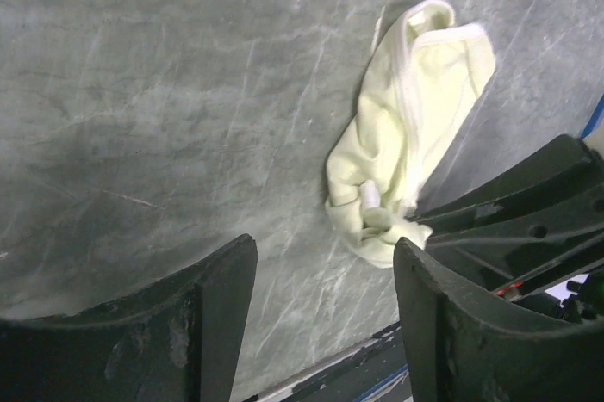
1. Does reaching the cloth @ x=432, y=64 mean moving the hand left or right?
right
2. How far must you still advance to be level with the cloth (centimeters)? Number only.
9.8
